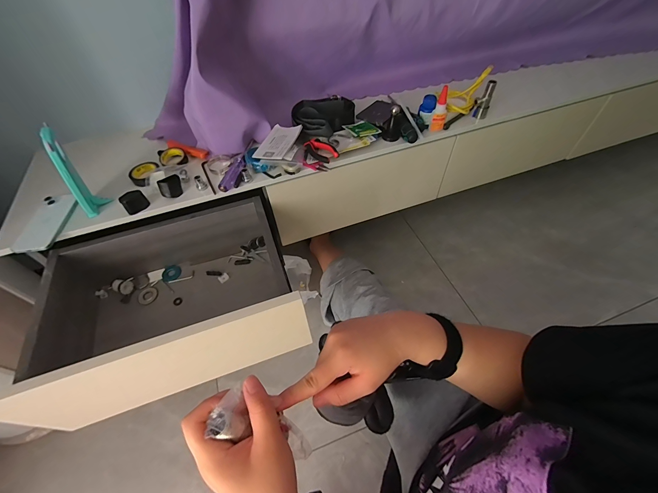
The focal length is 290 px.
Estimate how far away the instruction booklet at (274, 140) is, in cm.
66.0
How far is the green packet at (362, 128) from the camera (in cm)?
70.5
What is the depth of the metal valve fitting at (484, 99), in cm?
72.6
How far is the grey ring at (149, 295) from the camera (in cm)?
69.7
